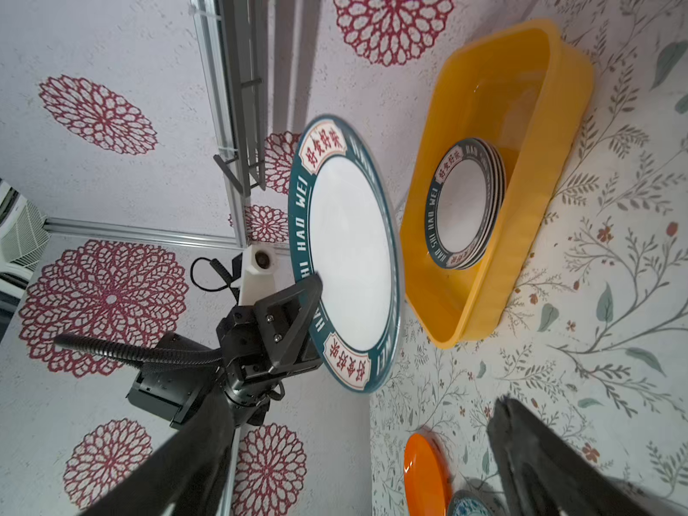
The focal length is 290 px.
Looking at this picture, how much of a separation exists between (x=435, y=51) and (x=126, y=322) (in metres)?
0.980

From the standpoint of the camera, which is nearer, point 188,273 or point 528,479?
point 528,479

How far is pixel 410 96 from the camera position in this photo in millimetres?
520

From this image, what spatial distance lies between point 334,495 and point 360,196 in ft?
2.942

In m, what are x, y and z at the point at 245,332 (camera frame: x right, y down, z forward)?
(-0.092, 0.066, 0.285)

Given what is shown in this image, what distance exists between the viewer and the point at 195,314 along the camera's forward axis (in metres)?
0.903

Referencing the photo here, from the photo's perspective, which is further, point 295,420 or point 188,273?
point 188,273

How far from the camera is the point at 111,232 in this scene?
3.018 feet

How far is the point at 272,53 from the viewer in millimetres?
464

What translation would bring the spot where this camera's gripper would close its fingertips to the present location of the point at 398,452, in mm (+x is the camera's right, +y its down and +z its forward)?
(114, 348, 534)

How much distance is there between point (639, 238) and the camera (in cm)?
21.6

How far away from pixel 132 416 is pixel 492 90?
3.394 feet

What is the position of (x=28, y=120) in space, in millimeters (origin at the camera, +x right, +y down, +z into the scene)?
(-589, -242, 585)

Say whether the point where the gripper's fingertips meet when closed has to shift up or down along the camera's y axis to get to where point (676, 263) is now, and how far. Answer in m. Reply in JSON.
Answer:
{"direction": "up", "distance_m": 0.045}

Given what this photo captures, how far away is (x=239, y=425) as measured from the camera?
1.121 feet

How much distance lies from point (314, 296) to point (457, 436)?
34.0 centimetres

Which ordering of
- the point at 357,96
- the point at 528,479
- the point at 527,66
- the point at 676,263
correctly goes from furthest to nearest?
the point at 357,96 → the point at 527,66 → the point at 676,263 → the point at 528,479

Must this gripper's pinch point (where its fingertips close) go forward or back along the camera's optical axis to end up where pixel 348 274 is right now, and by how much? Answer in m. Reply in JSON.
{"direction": "forward", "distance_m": 0.130}

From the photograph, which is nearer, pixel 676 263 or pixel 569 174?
pixel 676 263

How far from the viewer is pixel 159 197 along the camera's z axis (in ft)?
2.604

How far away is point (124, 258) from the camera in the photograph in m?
0.918

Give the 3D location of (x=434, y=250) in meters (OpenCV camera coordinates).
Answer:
(0.152, -0.013, 0.473)

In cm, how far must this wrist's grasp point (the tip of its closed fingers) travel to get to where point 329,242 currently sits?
16.0

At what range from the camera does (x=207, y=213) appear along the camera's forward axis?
0.857 m

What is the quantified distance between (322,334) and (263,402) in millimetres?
122

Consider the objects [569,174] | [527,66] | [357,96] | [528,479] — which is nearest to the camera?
[528,479]

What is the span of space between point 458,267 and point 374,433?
0.571 metres
